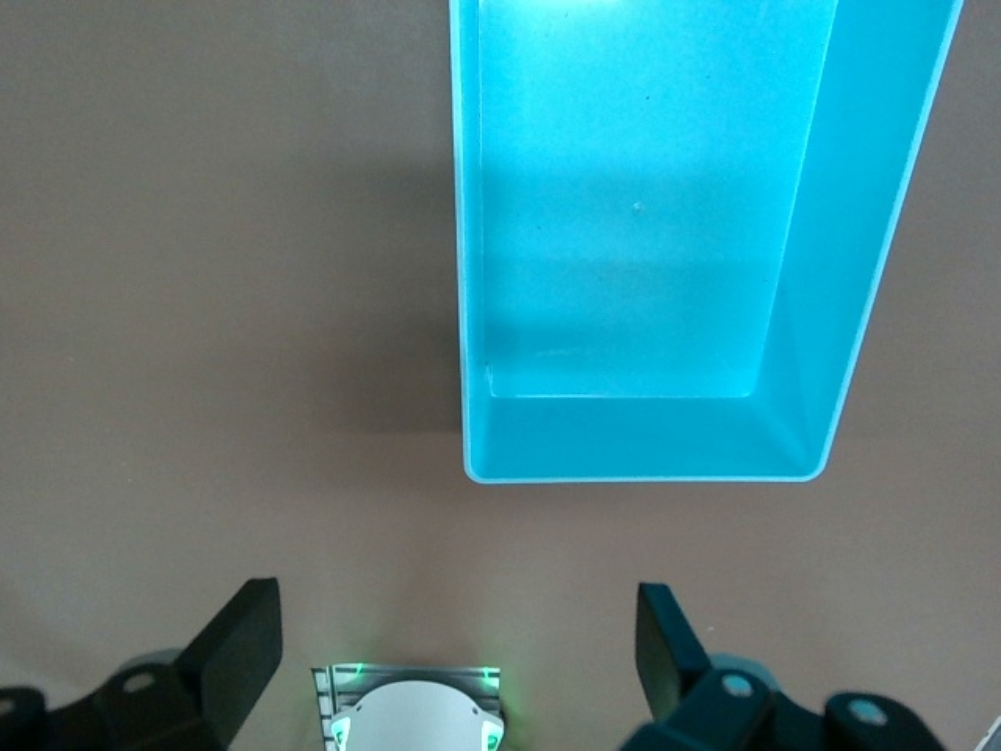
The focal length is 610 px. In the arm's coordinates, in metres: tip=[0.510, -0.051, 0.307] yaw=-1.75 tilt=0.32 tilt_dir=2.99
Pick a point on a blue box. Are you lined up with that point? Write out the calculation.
Blue box: at (682, 171)
Spot straight below the gripper: (480, 288)
Offset right in the picture ≈ 0.139 m
Offset up in the picture ≈ 0.077 m
Picture right, in the arm's axes = (cos(yaw), sin(yaw)) = (cos(-1.75), sin(-1.75)) = (-0.178, -0.984)
Picture up, in the arm's axes = (-sin(yaw), cos(yaw)) = (0.984, -0.178)
Move = offset right * picture right + offset up * picture up = 0.139 * (-0.178, -0.984) + 0.077 * (0.984, -0.178) = (0.051, -0.150) m
Goal = tip + move = (0.510, -0.051) + (0.051, -0.150) = (0.561, -0.201) m
Distance to move = sqrt(0.051^2 + (-0.150)^2) = 0.158 m
Lined up (within 0.02 m)? 0.158 >= 0.02, so no
